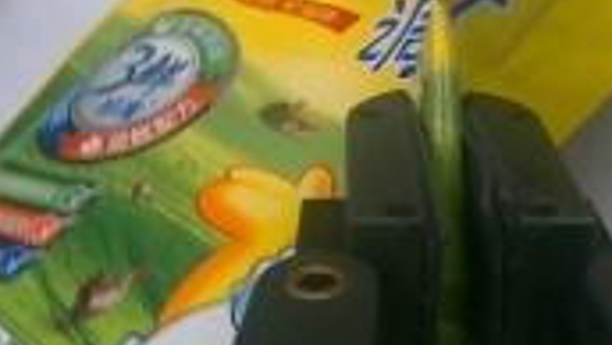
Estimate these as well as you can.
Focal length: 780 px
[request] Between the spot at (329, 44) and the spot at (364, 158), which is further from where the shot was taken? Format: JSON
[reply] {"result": "spot at (329, 44)"}
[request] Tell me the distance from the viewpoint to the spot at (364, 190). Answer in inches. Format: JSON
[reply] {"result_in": 3}
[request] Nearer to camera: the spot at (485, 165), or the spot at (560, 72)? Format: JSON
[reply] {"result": "spot at (485, 165)"}
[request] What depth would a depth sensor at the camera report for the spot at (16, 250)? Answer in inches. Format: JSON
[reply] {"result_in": 4}
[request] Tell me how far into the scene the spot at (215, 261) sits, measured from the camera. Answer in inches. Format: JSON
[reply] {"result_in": 4}
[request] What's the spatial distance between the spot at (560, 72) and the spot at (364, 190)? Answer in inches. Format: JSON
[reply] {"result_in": 2}
